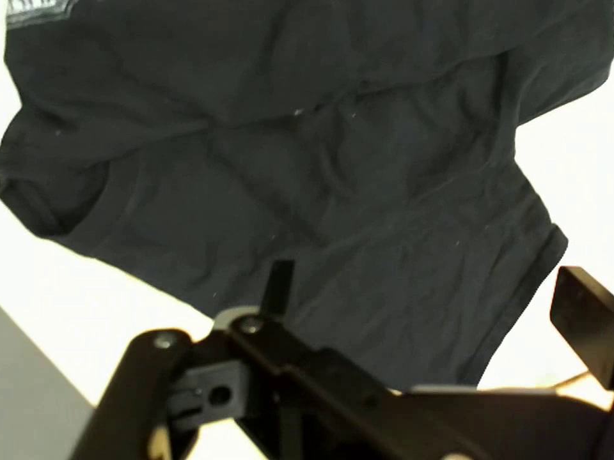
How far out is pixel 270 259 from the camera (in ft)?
1.238

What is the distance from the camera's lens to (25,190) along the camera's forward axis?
337 mm

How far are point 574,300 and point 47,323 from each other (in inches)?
15.46

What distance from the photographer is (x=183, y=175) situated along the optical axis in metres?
0.347

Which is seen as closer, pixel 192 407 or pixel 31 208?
pixel 192 407

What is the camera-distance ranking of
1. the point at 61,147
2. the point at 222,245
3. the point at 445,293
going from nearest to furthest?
the point at 61,147 < the point at 222,245 < the point at 445,293

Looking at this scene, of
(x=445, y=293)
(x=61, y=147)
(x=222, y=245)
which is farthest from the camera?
(x=445, y=293)

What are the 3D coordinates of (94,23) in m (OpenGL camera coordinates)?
(-0.124, 0.122, -0.286)

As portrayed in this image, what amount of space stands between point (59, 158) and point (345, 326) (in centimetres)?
25.8

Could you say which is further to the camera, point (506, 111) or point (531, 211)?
point (531, 211)

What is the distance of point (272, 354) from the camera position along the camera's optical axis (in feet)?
0.333

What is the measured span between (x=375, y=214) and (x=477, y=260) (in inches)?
4.57

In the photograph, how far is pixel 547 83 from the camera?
330 millimetres

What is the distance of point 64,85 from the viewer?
307 millimetres

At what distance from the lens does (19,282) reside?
383 millimetres

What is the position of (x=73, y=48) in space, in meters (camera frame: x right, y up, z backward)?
(-0.141, 0.110, -0.295)

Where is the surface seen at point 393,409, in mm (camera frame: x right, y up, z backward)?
(15, -31, -79)

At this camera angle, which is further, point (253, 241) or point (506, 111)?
point (253, 241)

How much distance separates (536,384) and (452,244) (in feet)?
0.669

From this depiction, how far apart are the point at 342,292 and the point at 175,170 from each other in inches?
6.64

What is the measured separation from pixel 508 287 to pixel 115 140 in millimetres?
353

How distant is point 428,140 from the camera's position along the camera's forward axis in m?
0.342

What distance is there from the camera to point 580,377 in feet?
1.565
